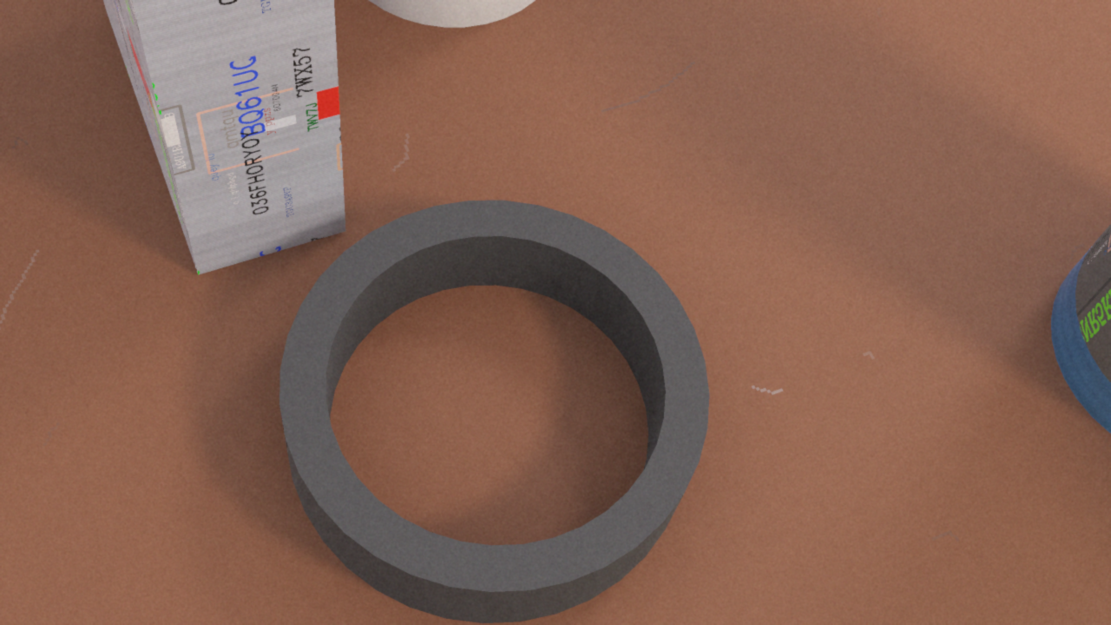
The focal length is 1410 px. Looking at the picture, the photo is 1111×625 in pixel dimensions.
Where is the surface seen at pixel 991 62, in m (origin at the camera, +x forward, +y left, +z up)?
(0.405, -0.125, 0.072)

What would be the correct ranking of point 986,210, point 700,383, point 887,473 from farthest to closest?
point 986,210, point 887,473, point 700,383

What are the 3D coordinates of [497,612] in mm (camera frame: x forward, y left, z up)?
(306, 13, -65)

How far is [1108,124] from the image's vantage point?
399mm

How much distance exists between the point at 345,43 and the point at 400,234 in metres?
0.08

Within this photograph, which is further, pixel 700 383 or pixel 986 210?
pixel 986 210

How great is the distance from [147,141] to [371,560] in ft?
0.44

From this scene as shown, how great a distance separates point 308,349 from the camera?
314mm

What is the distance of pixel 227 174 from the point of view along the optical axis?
0.32 metres

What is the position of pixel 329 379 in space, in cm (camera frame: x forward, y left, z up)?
(32.0, 5.1, -1.5)

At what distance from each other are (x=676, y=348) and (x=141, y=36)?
13.5 cm

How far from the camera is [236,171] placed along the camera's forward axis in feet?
1.03

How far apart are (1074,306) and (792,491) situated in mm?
87

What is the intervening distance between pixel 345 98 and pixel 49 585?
0.15 metres

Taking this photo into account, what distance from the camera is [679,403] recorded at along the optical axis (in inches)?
12.49

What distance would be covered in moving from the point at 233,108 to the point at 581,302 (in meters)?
0.10

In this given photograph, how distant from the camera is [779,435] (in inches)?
13.50

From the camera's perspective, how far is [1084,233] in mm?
380

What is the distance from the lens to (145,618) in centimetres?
30.6

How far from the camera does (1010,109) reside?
0.40 meters

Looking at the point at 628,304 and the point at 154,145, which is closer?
the point at 628,304

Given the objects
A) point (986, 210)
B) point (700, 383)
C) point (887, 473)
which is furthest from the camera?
point (986, 210)
